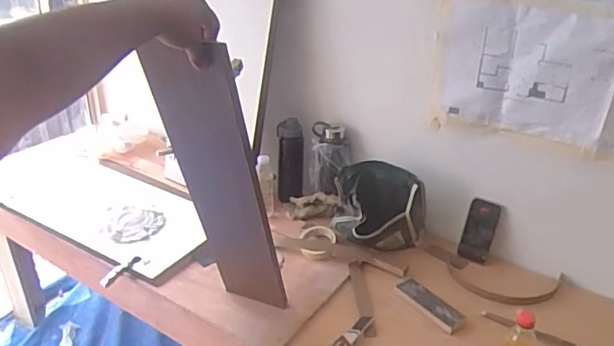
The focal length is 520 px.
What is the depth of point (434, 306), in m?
1.222
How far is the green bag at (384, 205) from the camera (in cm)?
140.6
